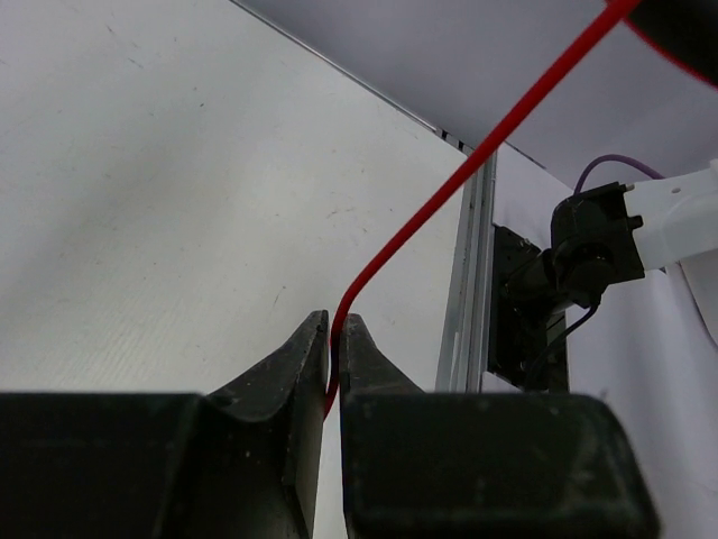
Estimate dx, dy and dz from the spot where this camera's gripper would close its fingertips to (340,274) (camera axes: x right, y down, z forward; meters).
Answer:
(-0.004, -0.016, 0.245)

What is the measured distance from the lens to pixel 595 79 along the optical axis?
57.4 centimetres

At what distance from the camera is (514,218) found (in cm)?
57.5

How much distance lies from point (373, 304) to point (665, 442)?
0.39 metres

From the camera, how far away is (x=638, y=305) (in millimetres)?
623

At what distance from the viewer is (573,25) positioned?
53.4 centimetres

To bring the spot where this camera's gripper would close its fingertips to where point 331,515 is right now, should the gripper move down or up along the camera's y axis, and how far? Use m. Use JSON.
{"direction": "down", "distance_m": 0.142}

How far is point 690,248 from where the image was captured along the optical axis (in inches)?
14.00

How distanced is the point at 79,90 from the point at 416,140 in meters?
0.37

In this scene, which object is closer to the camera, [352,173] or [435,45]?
[352,173]

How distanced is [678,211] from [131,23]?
20.61 inches

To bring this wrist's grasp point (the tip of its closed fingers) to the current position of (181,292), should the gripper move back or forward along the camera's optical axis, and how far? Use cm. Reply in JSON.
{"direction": "forward", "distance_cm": 16.7}

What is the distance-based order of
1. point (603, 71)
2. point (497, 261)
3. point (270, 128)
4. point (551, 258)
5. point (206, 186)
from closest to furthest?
1. point (206, 186)
2. point (551, 258)
3. point (270, 128)
4. point (497, 261)
5. point (603, 71)

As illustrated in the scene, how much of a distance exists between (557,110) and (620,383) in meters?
0.37

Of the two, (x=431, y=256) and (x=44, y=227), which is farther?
(x=431, y=256)

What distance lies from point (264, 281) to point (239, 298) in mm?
27

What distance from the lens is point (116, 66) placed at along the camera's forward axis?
393 mm

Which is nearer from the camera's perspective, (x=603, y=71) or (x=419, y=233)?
(x=419, y=233)

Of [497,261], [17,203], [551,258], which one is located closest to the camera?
[17,203]

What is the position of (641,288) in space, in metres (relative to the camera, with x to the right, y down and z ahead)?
(0.436, 0.021, 0.654)

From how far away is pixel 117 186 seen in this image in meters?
0.33

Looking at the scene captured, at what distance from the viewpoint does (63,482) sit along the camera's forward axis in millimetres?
31

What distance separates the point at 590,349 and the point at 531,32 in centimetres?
39.9

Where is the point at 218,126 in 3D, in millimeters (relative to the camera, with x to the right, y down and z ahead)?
(-125, -139, 415)

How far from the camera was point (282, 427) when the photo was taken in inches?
2.95

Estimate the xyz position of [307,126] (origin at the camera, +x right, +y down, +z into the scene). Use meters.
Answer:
(-0.046, -0.160, 0.477)

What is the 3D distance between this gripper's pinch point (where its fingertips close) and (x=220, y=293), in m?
0.20
